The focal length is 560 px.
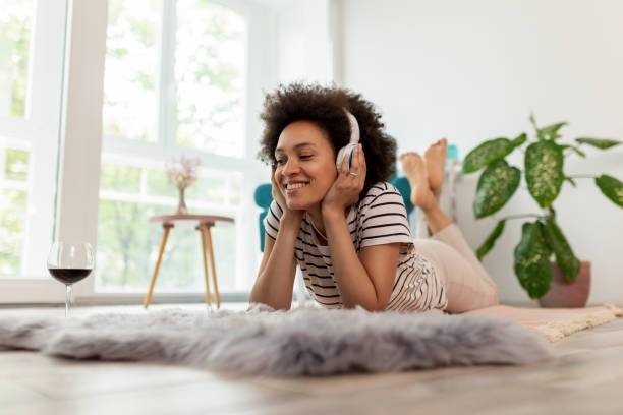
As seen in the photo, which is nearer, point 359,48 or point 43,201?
point 43,201

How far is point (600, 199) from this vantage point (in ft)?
9.98

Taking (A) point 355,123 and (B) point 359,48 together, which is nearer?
(A) point 355,123

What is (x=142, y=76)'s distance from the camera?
391 cm

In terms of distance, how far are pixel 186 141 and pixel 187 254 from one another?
0.83m

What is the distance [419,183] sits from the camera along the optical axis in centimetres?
270

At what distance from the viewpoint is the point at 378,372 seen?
71cm

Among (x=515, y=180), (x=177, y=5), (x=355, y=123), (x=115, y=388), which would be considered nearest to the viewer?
(x=115, y=388)

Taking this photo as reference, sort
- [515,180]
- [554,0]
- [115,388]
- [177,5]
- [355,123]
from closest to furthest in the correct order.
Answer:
[115,388]
[355,123]
[515,180]
[554,0]
[177,5]

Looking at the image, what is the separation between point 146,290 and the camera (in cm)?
371

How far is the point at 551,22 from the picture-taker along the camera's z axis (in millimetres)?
3297

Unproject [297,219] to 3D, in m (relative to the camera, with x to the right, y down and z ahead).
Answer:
(-0.04, 0.03, 1.43)

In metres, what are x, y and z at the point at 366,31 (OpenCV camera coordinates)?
(0.43, -1.37, 4.33)

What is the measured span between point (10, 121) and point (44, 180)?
380mm

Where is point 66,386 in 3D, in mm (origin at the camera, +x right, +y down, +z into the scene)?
(-284, 207, 646)

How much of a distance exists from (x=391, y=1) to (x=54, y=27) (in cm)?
234

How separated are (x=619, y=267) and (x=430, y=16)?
2077 mm

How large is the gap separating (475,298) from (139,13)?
3081 mm

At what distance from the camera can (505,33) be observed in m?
3.51

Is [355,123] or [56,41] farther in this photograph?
[56,41]

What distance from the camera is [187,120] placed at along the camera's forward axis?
4.13m

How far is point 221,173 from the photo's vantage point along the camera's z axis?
427cm

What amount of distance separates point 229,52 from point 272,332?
4.04 metres
